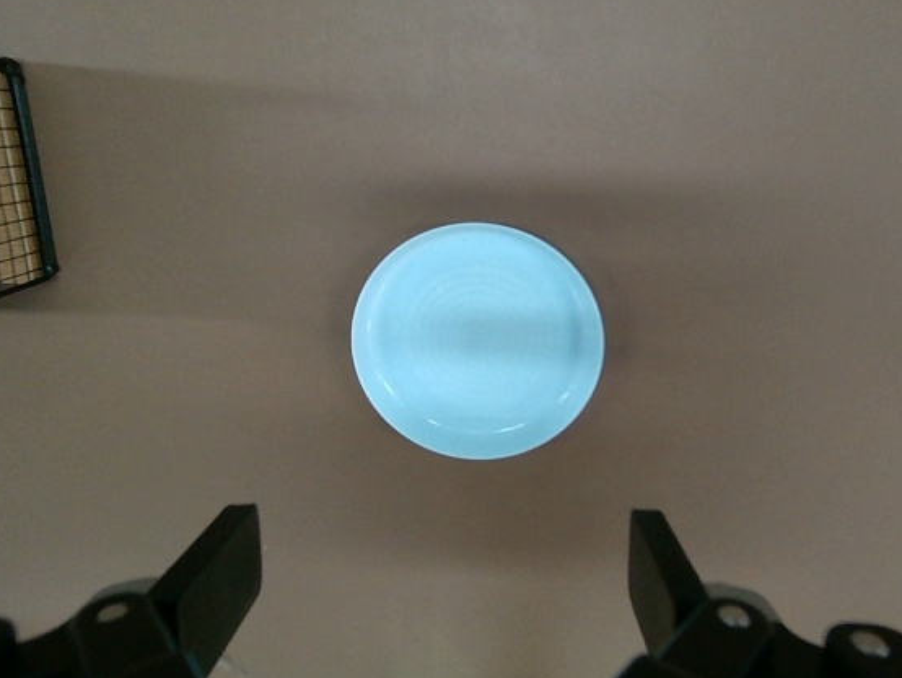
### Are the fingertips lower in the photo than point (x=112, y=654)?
No.

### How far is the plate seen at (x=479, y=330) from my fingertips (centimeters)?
About 31.2 centimeters.

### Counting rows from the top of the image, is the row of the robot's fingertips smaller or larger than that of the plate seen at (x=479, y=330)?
Larger.

